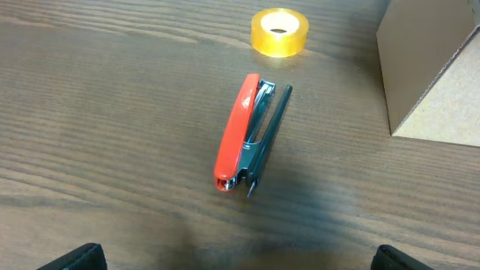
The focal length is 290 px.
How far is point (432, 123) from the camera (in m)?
0.21
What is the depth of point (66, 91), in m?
0.25
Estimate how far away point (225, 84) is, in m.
0.26
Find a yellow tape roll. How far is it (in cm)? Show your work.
Position in the image: (280, 25)
Edges: (251, 32), (306, 32)
Size in pixels = 306 - 251 = 55 px
Real size ≈ 5.2 cm
Depth = focal length * real size / size in pixels = 290 * 5.2 / 55 = 27.4 cm
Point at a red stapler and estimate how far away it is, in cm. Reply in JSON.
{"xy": [243, 155], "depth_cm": 19.7}
